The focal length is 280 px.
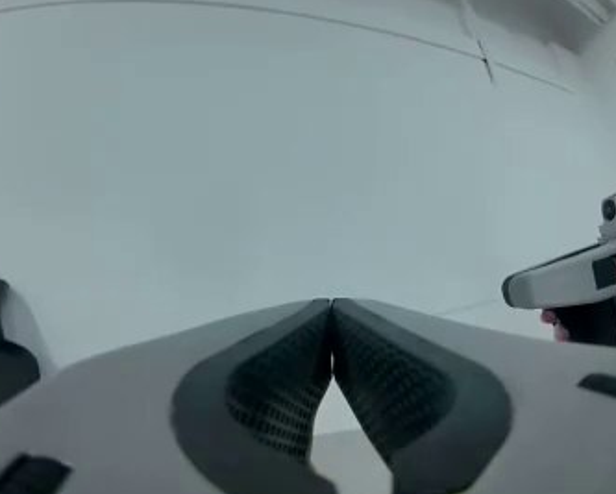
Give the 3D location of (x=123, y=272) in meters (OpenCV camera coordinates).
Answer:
(-0.450, 0.083, 0.642)

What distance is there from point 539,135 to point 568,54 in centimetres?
119.3

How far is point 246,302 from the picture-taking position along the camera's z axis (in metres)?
0.704

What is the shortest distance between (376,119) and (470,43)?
2.568 feet

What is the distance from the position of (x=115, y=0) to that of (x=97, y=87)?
38.7 centimetres

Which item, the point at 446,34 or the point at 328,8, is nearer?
the point at 328,8

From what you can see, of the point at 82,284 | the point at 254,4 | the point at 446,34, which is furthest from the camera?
the point at 446,34

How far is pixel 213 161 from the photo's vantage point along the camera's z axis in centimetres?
69.9

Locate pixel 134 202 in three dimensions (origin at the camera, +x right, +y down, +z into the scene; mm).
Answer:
(-444, -92, 653)

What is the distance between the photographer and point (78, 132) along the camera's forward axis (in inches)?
24.25

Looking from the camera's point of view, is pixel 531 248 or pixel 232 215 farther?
pixel 531 248

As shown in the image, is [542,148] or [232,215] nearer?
[232,215]

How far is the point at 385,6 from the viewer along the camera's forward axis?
2.818 ft

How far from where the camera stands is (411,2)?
0.897m

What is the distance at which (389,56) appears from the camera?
2.755 ft

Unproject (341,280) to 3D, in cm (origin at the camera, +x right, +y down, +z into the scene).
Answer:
(8.8, 9.0, 75.7)

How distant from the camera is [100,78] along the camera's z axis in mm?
627

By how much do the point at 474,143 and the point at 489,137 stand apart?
0.103m

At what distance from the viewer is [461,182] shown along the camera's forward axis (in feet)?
2.844

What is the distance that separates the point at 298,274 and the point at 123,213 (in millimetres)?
473

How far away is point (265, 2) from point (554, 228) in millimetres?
1517

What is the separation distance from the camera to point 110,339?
0.626 meters

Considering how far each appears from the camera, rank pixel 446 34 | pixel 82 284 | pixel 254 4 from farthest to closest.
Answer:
pixel 446 34, pixel 254 4, pixel 82 284
